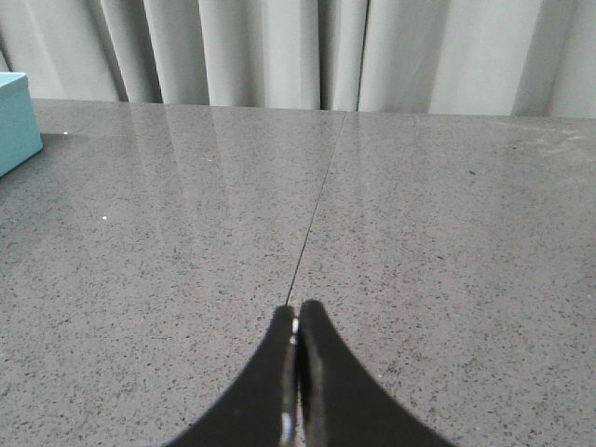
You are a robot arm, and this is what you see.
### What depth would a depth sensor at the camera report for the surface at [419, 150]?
~58.7 cm

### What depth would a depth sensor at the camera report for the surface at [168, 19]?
~71.4 cm

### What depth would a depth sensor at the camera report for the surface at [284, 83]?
~71.3 cm

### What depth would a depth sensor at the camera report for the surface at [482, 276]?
~38.0 cm

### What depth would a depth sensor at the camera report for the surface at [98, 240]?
~45.0 cm

